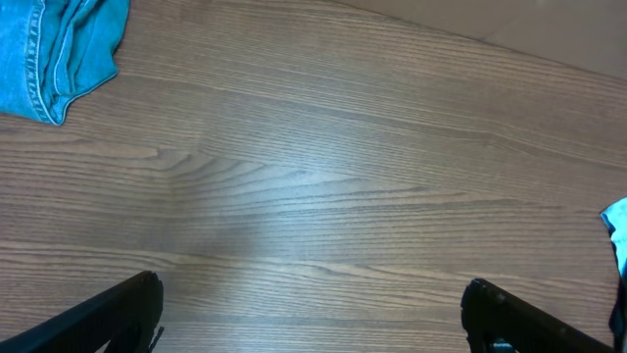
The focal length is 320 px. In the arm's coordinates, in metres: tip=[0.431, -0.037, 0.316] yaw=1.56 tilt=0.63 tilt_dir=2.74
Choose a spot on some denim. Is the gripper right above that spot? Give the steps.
Denim: at (60, 33)
Where the gripper would land: (245, 231)
Gap right in the image ~ -0.206 m
Gap up in the image ~ 0.213 m
Image right, in the arm's axes = (cos(yaw), sin(yaw)) = (cos(1.56), sin(1.56)) = (0.011, 1.000)
Image up, in the arm's axes = (-sin(yaw), cos(yaw)) = (-1.000, 0.011)
Move = gap right * image right + gap up * image up = -0.206 * (0.011, 1.000) + 0.213 * (-1.000, 0.011) = (-0.215, -0.204) m
New position = tip + move = (0.431, -0.037) + (-0.215, -0.204) = (0.216, -0.241) m
Length of the move = sqrt((-0.215)**2 + (-0.204)**2) = 0.296 m
Lined up (within 0.02 m)? 0.296 >= 0.02, so no
